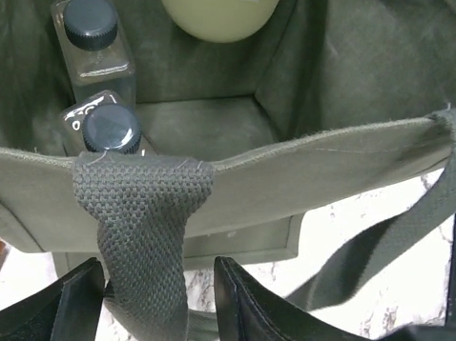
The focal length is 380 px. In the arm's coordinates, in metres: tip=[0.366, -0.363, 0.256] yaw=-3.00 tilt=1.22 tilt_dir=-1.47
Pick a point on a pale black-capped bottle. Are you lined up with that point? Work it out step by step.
Pale black-capped bottle: at (99, 61)
Where the gripper would land if lowered vertically: (158, 265)
Offset right in the picture ≈ -0.038 m
Offset up in the picture ≈ 0.154 m
Picture right, in the arm's axes = (cos(yaw), sin(yaw)) = (cos(-3.00), sin(-3.00)) = (-0.990, -0.141)
Picture up, in the arm's axes = (-sin(yaw), cos(yaw)) = (0.141, -0.990)
Move = offset right * picture right + offset up * picture up = -0.038 * (-0.990, -0.141) + 0.154 * (0.141, -0.990) = (0.059, -0.147) m
Target = tip + move = (0.366, -0.363) + (0.059, -0.147) = (0.425, -0.510) m
Distance to move = sqrt(0.059^2 + (-0.147)^2) = 0.158 m
Lined up (within 0.02 m)? 0.158 >= 0.02, so no
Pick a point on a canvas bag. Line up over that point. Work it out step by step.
Canvas bag: at (271, 126)
Where the gripper would land if lowered vertically: (158, 265)
Offset right in the picture ≈ 0.139 m
Offset up in the picture ≈ 0.208 m
Picture right, in the arm's axes = (cos(yaw), sin(yaw)) = (cos(-3.00), sin(-3.00)) = (-0.990, -0.141)
Picture up, in the arm's axes = (-sin(yaw), cos(yaw)) = (0.141, -0.990)
Move = offset right * picture right + offset up * picture up = 0.139 * (-0.990, -0.141) + 0.208 * (0.141, -0.990) = (-0.108, -0.226) m
Target = tip + move = (0.366, -0.363) + (-0.108, -0.226) = (0.258, -0.589) m
Distance to move = sqrt((-0.108)^2 + (-0.226)^2) = 0.250 m
Lined up before the move (within 0.02 m)? 0.250 >= 0.02, so no
